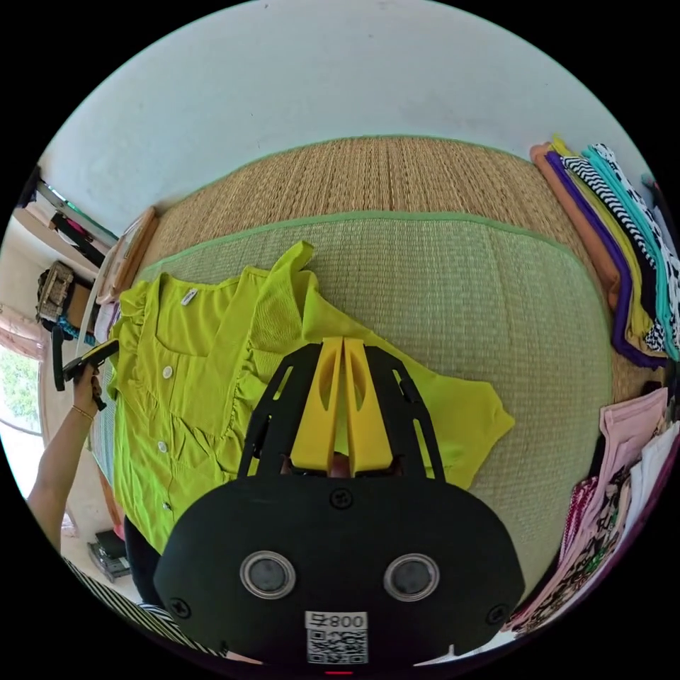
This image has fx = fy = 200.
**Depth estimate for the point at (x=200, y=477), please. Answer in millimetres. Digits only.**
191

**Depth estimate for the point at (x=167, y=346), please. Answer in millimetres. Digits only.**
254

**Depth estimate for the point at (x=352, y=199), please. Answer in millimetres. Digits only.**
227

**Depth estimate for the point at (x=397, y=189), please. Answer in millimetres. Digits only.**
215

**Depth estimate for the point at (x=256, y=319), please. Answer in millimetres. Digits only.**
191

